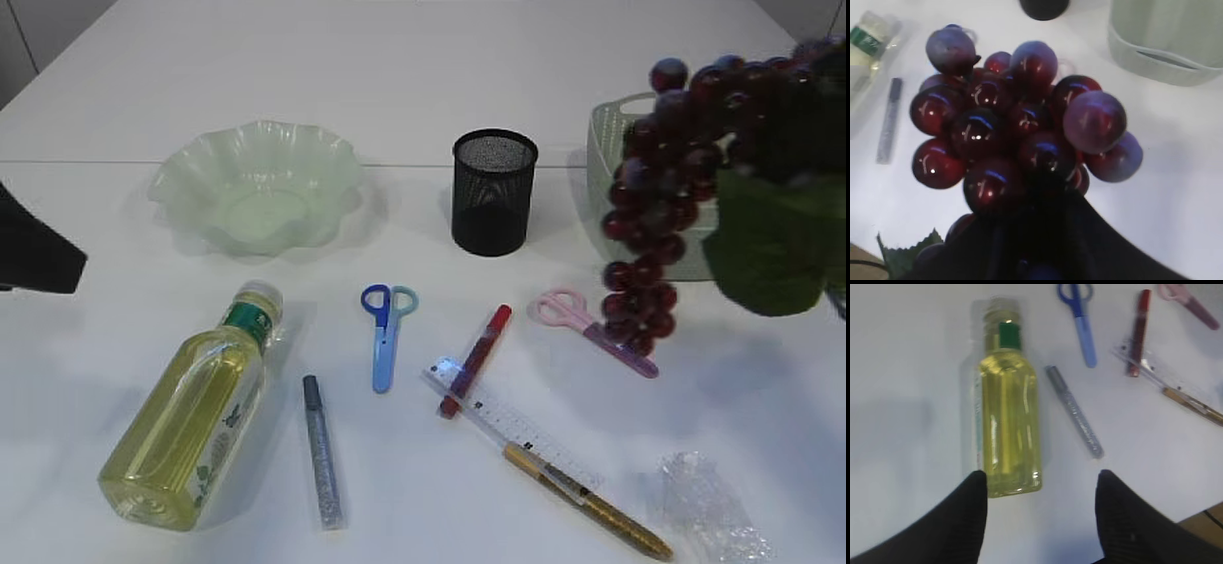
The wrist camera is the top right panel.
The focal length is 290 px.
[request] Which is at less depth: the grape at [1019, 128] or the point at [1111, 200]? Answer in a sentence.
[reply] The grape at [1019, 128] is the nearer one.
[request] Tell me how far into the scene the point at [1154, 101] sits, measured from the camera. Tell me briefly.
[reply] 0.39 m, roughly.
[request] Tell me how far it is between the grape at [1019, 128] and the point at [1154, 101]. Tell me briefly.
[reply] About 0.34 m.
